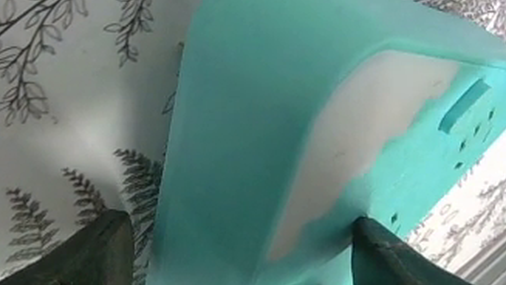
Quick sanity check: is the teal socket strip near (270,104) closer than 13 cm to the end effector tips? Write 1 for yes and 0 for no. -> 1
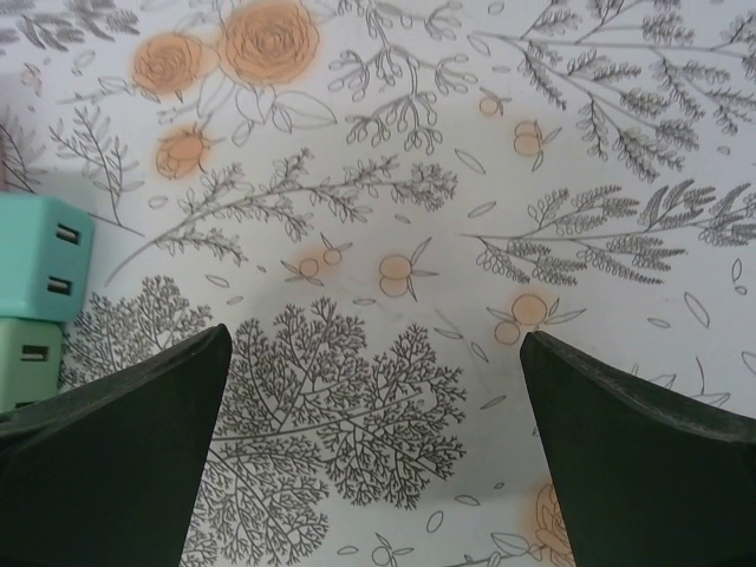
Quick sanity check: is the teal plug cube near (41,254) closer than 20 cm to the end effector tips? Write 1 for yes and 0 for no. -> 1
